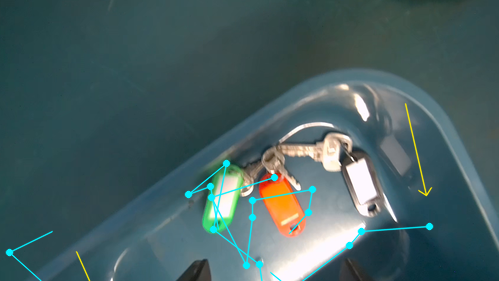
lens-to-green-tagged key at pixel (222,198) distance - 131mm
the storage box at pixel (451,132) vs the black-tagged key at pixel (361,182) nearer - The storage box
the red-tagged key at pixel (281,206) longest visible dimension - 49mm
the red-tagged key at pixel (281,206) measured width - 22mm
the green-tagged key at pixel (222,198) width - 20mm
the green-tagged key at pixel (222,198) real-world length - 48mm
